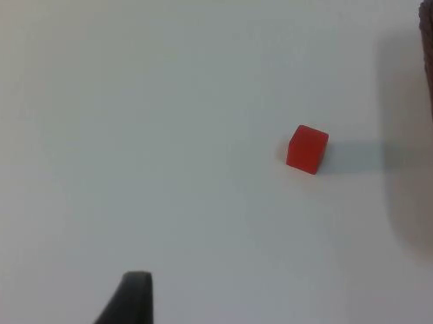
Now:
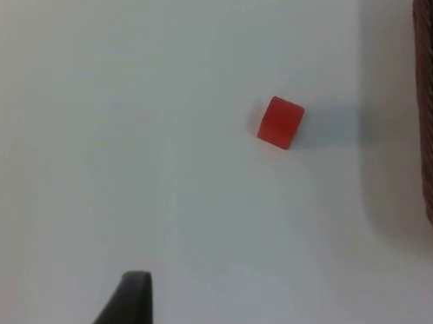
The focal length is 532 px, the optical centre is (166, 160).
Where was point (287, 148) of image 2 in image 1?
[314, 173]
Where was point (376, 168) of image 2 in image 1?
[401, 192]
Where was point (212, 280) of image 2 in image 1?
[242, 283]
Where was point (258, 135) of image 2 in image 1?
[286, 162]
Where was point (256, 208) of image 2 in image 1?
[285, 222]
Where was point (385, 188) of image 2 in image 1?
[411, 208]
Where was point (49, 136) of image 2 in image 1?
[95, 161]
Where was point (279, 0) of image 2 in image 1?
[303, 63]
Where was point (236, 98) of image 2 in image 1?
[266, 134]
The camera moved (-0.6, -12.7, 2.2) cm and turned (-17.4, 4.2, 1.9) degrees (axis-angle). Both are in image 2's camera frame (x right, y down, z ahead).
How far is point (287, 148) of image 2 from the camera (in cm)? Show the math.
In image 1: (314, 173)
Lens distortion: small
Corrected for the turn = (314, 173) rotated by (17.4, -4.2, -1.9) degrees = (275, 4)
Disparity in y = 4 − 148 = -144 px
Pixels from centre = 4 − 160 = -156 px
Depth = (focal length × move down − pixels from centre × move ahead) ÷ disparity = (532 × (-12.7) − (-156) × 2.2) ÷ (-144) = (-6756.4 − (-343.2)) ÷ (-144) = -6413.2 ÷ (-144) = 44.5 cm
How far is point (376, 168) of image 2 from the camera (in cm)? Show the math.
In image 1: (401, 192)
Lens distortion: small
Corrected for the turn = (401, 192) rotated by (17.4, -4.2, -1.9) degrees = (360, 22)
Disparity in y = 22 − 168 = -146 px
Pixels from centre = 22 − 160 = -138 px
Depth = (focal length × move down − pixels from centre × move ahead) ÷ disparity = (532 × (-12.7) − (-138) × 2.2) ÷ (-146) = (-6756.4 − (-303.6)) ÷ (-146) = -6452.8 ÷ (-146) = 44.2 cm
